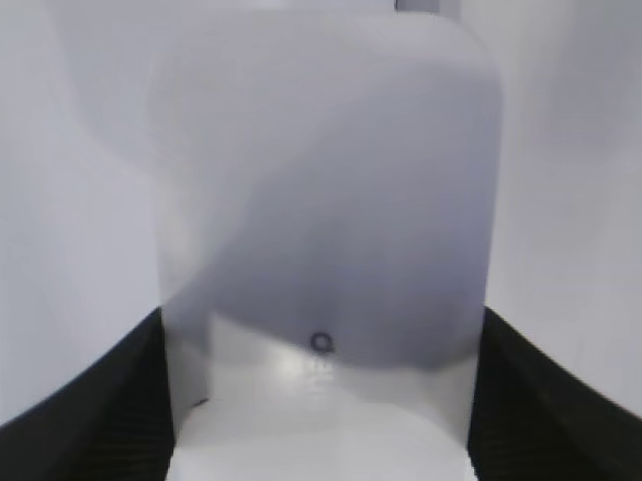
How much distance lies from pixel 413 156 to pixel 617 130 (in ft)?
0.61

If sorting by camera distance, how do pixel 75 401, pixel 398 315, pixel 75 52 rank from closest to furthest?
1. pixel 75 401
2. pixel 398 315
3. pixel 75 52

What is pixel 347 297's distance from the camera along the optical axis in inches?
3.98

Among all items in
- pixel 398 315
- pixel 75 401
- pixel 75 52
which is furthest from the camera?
pixel 75 52

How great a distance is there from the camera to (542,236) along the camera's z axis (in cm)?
24.6

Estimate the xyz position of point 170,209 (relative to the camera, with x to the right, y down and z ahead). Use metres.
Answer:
(-0.027, -0.006, 0.096)

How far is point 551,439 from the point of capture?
7.5 cm

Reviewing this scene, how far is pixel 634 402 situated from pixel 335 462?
0.21 meters

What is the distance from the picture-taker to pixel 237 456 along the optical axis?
115 mm

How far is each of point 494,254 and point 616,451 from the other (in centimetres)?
18.6

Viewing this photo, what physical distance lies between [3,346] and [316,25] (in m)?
0.23

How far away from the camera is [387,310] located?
0.336ft

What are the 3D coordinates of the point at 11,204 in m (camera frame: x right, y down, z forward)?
(-0.133, -0.016, 0.235)

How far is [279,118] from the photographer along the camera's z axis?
91mm

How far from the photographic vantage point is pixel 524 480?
8.5 centimetres

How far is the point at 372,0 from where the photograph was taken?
22.2 centimetres

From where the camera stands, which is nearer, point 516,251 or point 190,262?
point 190,262

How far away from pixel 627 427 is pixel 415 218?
4.5 cm

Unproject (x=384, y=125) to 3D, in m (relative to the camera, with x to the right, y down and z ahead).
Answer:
(0.011, -0.020, 0.092)

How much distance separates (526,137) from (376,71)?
168 mm

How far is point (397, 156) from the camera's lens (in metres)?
0.09

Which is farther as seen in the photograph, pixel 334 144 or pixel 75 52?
pixel 75 52

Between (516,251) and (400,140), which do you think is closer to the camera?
(400,140)
